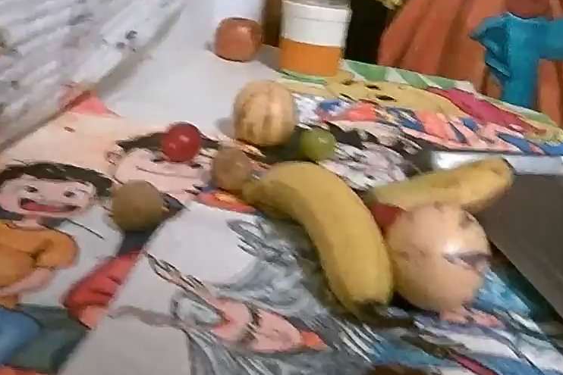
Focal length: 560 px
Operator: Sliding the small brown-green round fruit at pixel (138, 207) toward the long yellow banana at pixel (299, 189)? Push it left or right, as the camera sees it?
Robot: right
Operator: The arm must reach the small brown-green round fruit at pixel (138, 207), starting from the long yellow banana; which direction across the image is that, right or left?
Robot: left
